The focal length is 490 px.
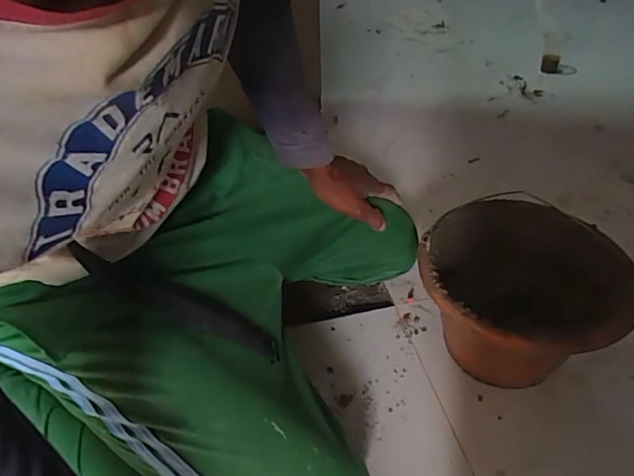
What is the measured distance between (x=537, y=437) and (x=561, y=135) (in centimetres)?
80.6

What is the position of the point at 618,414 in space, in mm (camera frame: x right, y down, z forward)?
(390, 227, 646)

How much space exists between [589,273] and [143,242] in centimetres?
53.4

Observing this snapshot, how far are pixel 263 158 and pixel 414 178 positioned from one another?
1.553 ft

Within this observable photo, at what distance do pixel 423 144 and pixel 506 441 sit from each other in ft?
2.383

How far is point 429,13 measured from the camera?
1884 millimetres

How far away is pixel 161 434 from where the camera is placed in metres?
0.430

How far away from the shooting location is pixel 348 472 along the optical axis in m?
0.484

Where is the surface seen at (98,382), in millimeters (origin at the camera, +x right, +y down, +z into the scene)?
(-194, 129, 432)

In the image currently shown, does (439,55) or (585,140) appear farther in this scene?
(439,55)

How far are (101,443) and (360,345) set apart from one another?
38.2cm

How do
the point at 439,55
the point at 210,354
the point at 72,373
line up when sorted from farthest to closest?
the point at 439,55 → the point at 210,354 → the point at 72,373

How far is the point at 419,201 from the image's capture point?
1000 mm

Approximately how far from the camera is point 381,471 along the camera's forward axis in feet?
1.944

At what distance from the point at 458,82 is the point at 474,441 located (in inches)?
43.19

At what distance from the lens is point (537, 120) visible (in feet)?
4.039

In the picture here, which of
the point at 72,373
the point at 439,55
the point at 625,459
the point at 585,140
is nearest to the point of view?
the point at 72,373

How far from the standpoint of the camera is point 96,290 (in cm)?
45.2

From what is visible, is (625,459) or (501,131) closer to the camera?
(625,459)

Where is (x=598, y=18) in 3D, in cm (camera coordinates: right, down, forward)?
(112.5, -87.9, 200.0)

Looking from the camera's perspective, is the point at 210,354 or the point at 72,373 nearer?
the point at 72,373

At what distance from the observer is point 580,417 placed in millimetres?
645

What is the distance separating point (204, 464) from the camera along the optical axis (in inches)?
16.85
